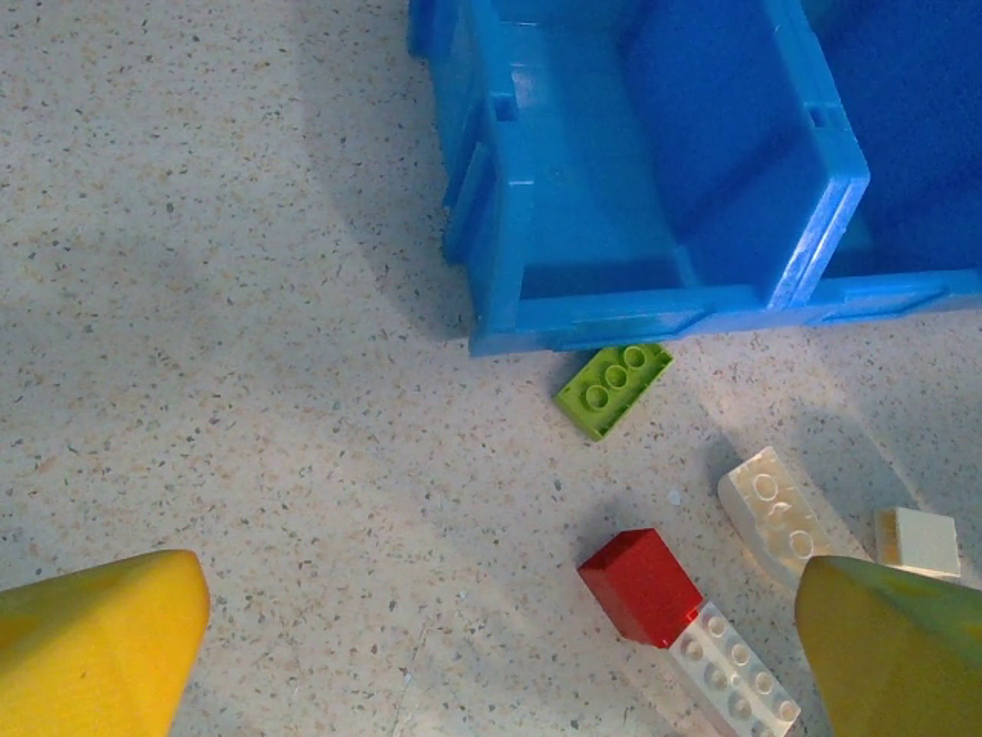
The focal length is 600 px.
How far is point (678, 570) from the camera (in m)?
0.263
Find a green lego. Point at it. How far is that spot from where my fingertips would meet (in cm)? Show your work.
Where the fingertips would meet: at (499, 587), depth ≈ 9.3 cm
Green lego: at (611, 383), depth ≈ 30.8 cm
Forward = object depth - fingertip depth = 30.8 - 9.3 = 21.5 cm
Right of the fingertips ≈ 6.1 cm
Down from the fingertips ≈ -2.6 cm
Distance = √(forward² + right² + down²) = √(21.5² + 6.1² + (-2.6)²) = 22.5 cm
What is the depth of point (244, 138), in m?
0.309
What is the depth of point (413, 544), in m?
0.270
